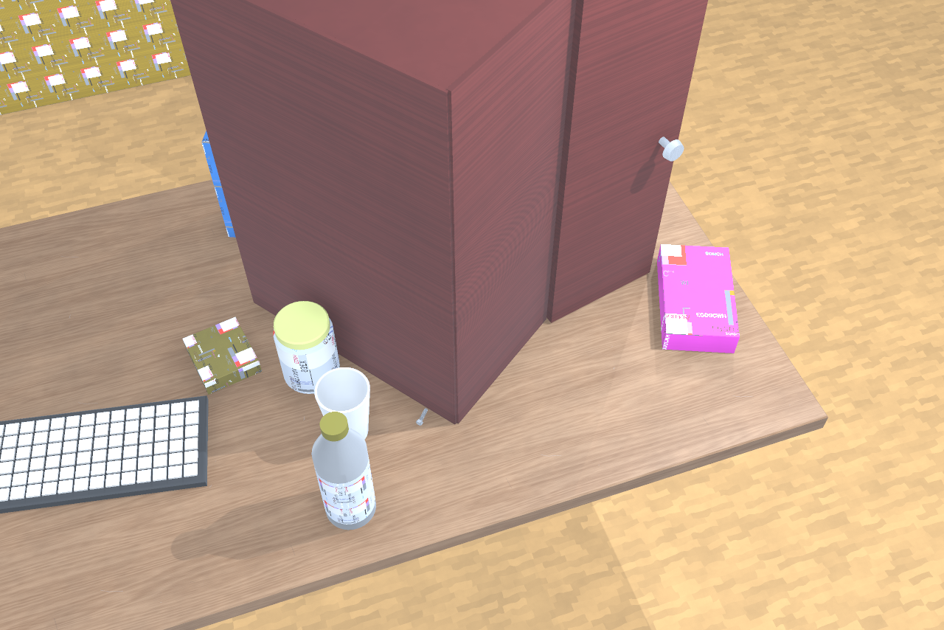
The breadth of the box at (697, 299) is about 11 cm.
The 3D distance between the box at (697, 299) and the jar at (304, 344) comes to 54 cm.
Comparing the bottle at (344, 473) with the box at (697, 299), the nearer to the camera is the bottle.
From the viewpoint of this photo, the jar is 124 cm away.
